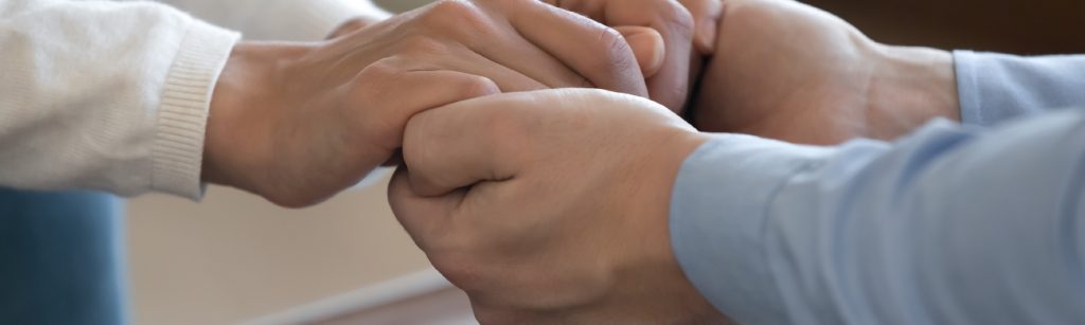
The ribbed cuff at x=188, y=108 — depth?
73.1 cm

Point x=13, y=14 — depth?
73.2 cm

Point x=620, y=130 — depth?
63.9 cm

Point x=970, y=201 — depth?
50.2 cm

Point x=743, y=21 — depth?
79.5 cm

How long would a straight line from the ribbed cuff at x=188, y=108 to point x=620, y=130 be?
18.9 cm

